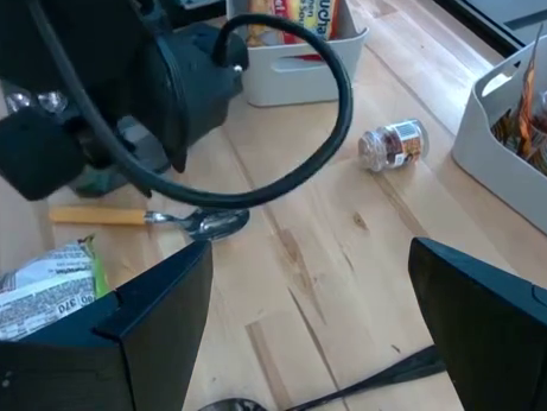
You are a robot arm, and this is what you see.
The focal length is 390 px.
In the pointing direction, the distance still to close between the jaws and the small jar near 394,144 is 24.9 centimeters.
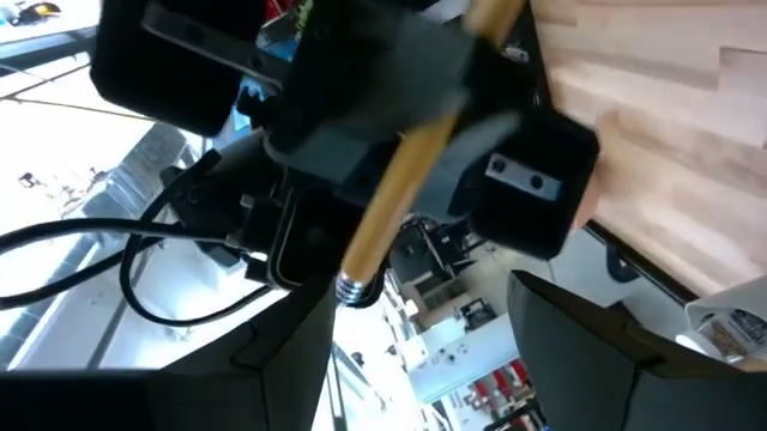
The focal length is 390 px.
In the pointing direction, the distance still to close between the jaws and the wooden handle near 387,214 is 0.7 centimeters.
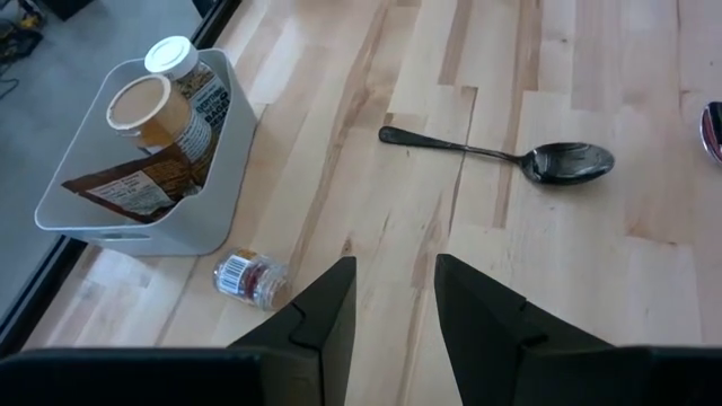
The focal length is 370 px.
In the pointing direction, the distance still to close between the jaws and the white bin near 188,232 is 18.3 centimeters.
